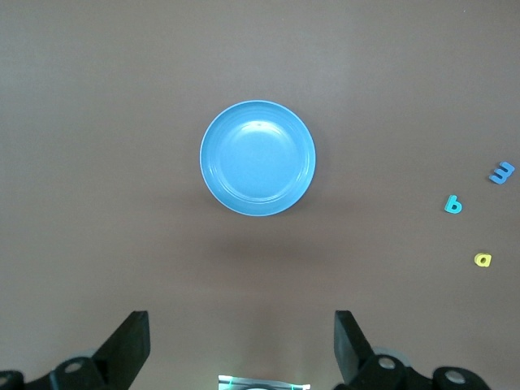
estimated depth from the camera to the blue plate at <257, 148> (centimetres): 55
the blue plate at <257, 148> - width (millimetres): 195
